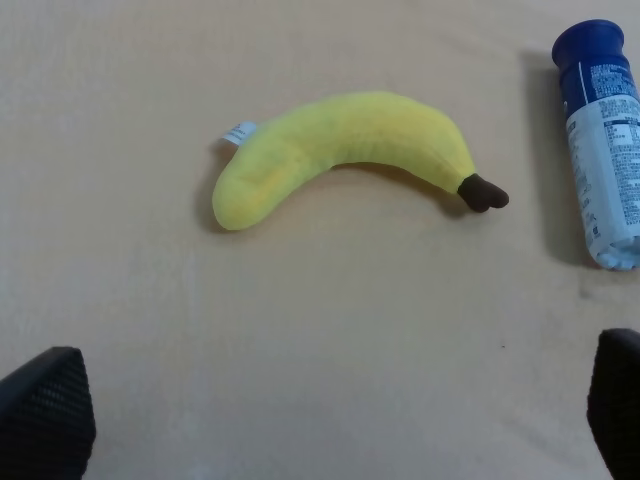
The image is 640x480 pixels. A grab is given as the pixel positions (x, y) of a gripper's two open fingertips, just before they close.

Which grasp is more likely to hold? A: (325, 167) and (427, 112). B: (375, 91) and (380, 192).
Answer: B

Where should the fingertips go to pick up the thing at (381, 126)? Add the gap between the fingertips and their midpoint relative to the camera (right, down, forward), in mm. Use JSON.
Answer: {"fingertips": [[328, 95], [331, 201]], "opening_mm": 86, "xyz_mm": [5, -63, 404]}

